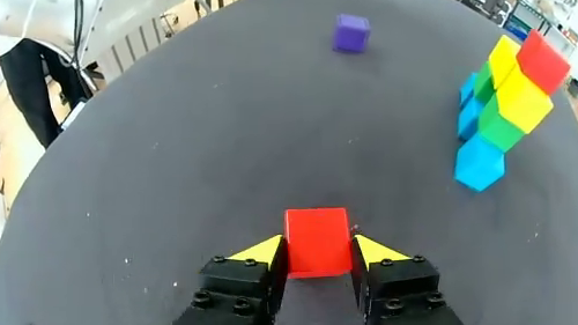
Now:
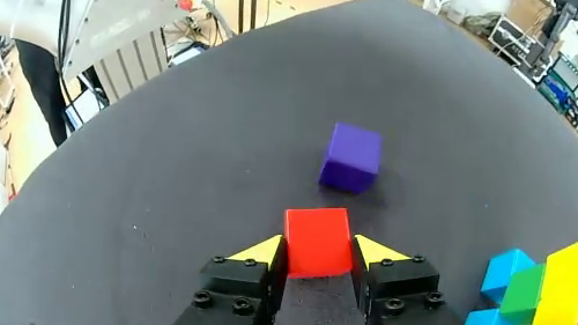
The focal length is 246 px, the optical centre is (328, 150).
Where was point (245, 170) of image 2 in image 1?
[288, 47]
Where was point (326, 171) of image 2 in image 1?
[340, 36]
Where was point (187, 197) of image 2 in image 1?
[254, 62]
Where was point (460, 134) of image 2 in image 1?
[418, 30]
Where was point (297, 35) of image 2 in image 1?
out of view
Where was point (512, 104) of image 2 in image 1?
[458, 19]
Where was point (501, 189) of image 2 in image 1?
[456, 56]
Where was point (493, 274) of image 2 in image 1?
[465, 90]
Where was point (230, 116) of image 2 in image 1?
[267, 28]
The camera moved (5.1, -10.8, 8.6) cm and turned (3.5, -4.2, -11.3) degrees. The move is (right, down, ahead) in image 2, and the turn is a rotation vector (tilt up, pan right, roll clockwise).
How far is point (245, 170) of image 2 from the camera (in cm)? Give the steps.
Same point in image 1: (288, 47)
Lens distortion: too large to triangulate
Depth ≈ 15.2 cm
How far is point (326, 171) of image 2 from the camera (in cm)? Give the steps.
Same point in image 1: (340, 36)
Lens distortion: too large to triangulate
Depth ≈ 14.6 cm
